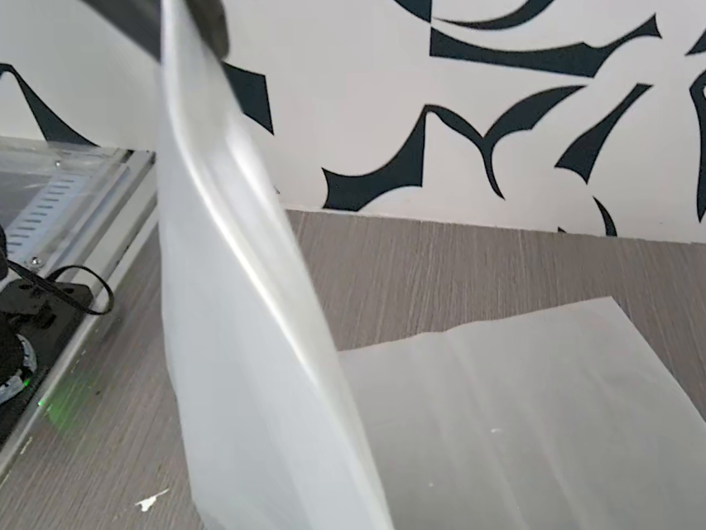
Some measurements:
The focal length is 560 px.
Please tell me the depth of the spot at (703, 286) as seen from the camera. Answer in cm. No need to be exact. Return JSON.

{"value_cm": 49}

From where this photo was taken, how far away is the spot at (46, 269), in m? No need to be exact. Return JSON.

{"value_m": 0.55}

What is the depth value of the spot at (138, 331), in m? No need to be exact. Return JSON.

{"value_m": 0.49}

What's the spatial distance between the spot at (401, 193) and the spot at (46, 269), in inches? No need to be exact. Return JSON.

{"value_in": 14}

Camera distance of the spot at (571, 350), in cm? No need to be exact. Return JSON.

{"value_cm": 44}

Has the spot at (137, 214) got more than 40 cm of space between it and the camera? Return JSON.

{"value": true}

